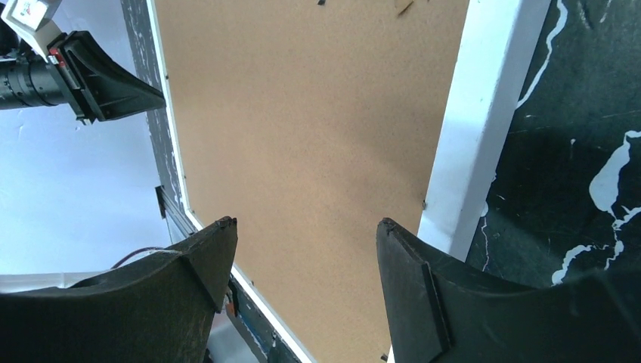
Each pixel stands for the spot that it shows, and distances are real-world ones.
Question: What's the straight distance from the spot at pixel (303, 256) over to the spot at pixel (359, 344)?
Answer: around 82 mm

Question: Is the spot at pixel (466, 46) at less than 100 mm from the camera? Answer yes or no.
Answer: no

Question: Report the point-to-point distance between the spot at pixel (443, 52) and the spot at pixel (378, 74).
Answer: around 38 mm

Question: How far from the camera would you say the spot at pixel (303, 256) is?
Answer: around 282 mm

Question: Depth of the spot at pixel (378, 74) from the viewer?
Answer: around 168 mm

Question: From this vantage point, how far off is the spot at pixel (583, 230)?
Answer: around 130 mm

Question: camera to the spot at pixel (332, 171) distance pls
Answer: around 220 mm

